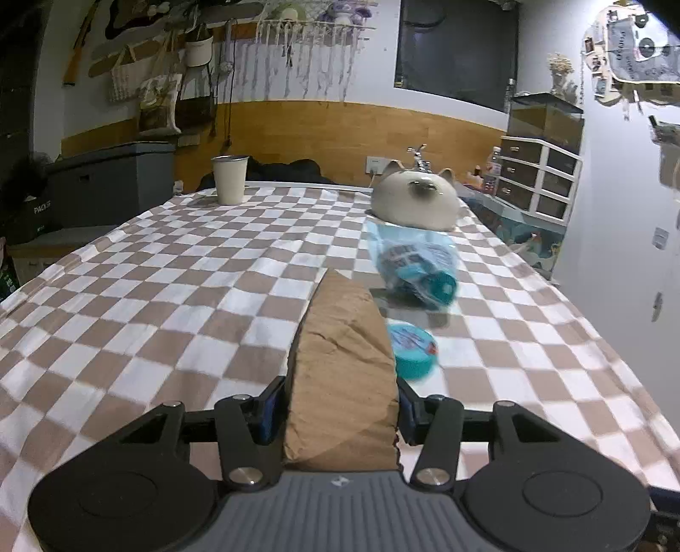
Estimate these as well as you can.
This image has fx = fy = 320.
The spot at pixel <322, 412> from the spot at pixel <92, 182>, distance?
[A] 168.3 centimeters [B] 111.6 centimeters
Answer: [A]
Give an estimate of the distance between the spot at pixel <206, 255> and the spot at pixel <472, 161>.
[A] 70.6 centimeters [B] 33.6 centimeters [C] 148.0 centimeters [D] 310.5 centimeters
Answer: [C]
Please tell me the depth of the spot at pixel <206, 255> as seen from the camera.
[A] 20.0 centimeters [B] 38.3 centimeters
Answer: [B]
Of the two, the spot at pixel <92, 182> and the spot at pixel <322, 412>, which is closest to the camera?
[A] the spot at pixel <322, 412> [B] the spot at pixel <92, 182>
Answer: [A]
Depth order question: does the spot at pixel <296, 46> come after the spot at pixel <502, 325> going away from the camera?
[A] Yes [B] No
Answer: [A]
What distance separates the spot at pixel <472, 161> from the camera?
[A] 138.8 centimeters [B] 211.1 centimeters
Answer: [A]
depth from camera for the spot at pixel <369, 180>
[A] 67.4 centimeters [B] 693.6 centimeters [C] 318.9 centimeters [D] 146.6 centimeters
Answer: [D]
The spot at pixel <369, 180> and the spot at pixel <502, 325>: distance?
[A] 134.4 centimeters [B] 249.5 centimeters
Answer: [A]
